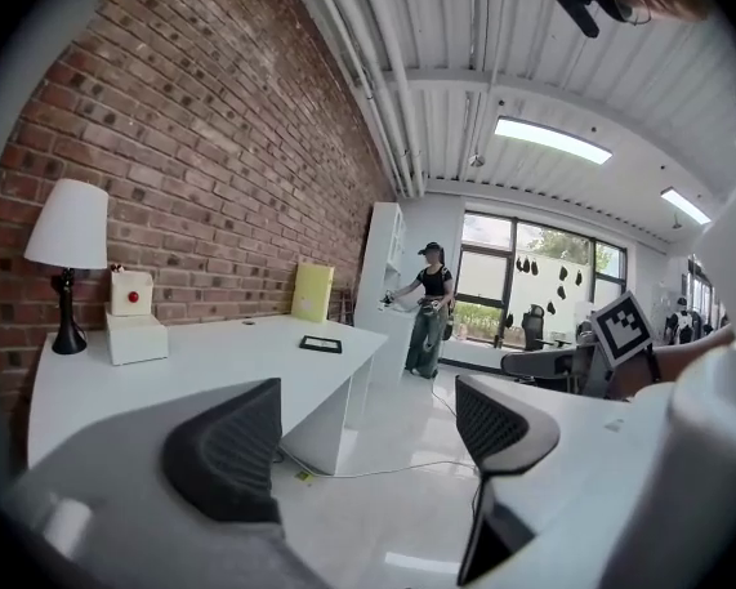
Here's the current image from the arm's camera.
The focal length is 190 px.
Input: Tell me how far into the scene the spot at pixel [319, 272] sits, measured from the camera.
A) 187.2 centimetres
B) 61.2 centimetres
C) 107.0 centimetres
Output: C) 107.0 centimetres
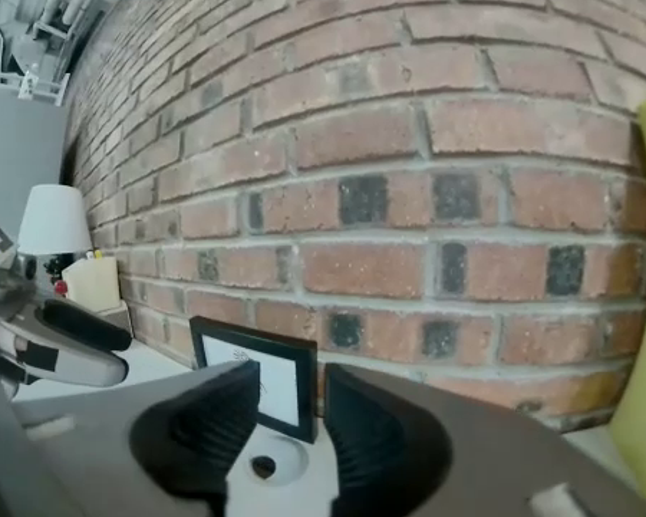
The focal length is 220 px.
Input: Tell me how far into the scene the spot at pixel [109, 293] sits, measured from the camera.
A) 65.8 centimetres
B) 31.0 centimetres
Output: B) 31.0 centimetres
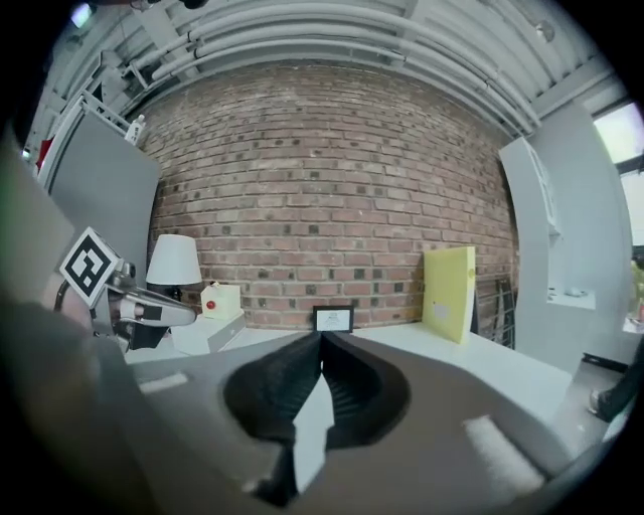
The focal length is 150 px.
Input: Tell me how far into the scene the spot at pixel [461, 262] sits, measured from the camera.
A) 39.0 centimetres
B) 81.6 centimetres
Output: A) 39.0 centimetres
